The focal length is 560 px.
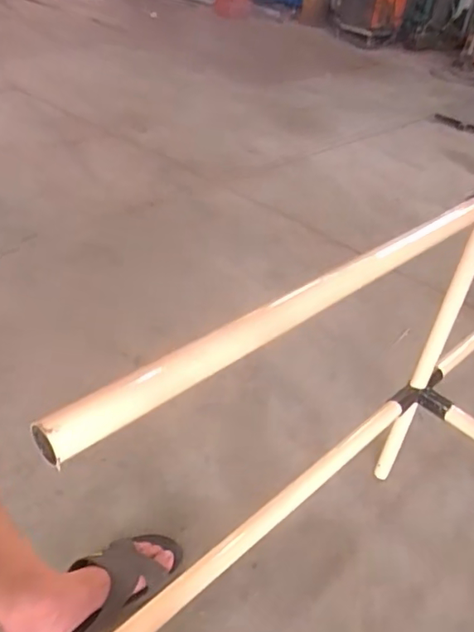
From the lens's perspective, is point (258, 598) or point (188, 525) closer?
point (258, 598)

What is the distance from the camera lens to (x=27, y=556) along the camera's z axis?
67.7 centimetres

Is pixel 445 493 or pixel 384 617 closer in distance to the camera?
pixel 384 617

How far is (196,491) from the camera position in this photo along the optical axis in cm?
97.4

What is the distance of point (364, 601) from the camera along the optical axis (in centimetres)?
83.0

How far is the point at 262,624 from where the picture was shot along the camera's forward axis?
30.35 inches

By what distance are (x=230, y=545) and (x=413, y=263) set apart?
122.1cm

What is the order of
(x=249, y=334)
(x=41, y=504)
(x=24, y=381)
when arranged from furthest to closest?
(x=24, y=381), (x=41, y=504), (x=249, y=334)

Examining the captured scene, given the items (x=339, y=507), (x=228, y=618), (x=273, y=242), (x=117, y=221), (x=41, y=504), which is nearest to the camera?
(x=228, y=618)

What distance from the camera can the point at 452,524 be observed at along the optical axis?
97.0cm

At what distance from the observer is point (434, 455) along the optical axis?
1.060 m

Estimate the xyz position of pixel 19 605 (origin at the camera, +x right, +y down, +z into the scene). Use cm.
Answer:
(-25.9, 34.5, 66.5)

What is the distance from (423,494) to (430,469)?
0.055 meters

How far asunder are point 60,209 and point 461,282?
1.244m

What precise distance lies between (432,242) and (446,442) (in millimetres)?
626

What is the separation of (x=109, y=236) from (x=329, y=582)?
4.126 ft

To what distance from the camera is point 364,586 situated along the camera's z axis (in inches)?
33.56

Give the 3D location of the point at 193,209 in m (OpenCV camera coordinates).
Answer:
(-0.147, -0.362, 1.918)

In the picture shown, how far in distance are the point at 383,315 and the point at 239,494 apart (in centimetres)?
70.1

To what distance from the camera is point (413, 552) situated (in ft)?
3.031

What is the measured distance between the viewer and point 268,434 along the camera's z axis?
1102 mm

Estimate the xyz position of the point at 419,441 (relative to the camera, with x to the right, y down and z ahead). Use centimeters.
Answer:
(35.9, 24.8, 107.9)

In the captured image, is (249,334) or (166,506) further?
(166,506)
